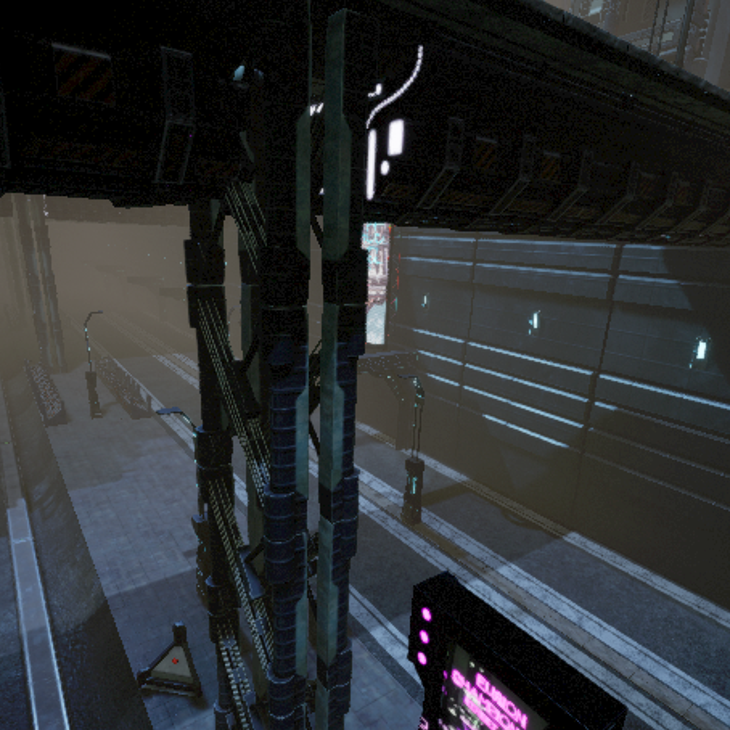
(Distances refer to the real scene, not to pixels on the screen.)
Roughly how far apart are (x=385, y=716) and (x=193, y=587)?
6.80m

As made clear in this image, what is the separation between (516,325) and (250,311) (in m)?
13.8

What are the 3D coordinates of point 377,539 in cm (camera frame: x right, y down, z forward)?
(43, 609, 1731)

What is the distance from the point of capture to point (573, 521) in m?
18.4

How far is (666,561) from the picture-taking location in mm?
15770

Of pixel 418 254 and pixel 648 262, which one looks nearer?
pixel 648 262

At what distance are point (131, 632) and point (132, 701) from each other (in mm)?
1949

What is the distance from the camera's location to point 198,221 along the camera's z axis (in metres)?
7.75

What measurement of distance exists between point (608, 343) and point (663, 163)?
8.61 m

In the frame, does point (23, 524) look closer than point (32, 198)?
Yes

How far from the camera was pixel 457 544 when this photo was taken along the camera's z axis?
56.6 feet

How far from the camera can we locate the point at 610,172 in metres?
8.32

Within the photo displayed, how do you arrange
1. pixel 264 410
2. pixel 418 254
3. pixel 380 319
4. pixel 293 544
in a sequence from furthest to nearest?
pixel 380 319, pixel 418 254, pixel 264 410, pixel 293 544

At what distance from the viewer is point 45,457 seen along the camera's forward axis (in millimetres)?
23906

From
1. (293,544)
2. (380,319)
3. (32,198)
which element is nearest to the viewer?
(293,544)

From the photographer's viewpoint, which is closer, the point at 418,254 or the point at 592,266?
the point at 592,266

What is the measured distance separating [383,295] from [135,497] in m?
14.7

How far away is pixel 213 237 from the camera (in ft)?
23.9

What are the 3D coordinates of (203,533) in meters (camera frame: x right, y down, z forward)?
(-4.32, 4.54, 13.49)

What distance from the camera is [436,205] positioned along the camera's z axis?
709 cm

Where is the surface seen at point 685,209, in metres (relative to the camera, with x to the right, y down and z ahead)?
(6.23, -2.96, 10.22)

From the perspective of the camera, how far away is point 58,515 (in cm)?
1926

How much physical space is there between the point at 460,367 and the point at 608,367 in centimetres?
656
